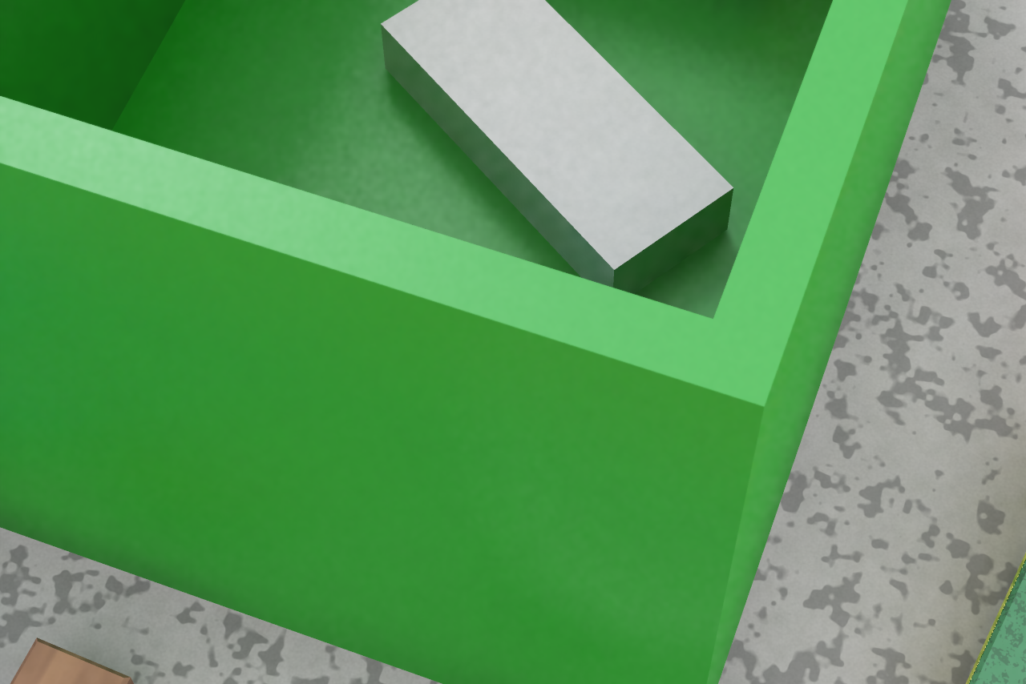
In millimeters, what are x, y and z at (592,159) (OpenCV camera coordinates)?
(19, -44, 503)

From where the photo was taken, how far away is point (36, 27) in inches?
18.58

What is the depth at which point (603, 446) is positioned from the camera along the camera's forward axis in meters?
0.333

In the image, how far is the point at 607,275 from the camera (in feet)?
1.619

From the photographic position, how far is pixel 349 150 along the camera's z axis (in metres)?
0.527

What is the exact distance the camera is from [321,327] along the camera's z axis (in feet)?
1.094

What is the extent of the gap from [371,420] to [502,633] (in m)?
0.081

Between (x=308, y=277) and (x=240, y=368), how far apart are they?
43 mm

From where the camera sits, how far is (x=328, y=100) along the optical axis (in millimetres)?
535

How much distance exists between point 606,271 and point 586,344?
185mm

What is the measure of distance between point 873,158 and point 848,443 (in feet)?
0.362

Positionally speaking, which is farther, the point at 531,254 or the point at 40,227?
the point at 531,254

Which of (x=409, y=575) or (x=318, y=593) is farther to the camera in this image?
(x=318, y=593)

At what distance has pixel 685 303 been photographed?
1.656ft

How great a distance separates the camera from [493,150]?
50.9 centimetres

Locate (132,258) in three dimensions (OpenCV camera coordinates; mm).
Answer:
(-61, -13, 337)

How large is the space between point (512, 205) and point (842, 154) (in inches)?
7.92

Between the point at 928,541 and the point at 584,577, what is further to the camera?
the point at 928,541

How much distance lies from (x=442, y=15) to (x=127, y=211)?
215 millimetres

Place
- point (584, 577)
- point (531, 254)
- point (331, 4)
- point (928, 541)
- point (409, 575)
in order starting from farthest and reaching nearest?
point (331, 4), point (531, 254), point (928, 541), point (409, 575), point (584, 577)

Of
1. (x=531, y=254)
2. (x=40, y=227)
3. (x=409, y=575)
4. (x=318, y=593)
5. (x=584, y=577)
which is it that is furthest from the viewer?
(x=531, y=254)

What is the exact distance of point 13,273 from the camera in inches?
14.11

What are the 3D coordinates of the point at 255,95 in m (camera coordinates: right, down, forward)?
(-0.066, -0.063, 0.536)
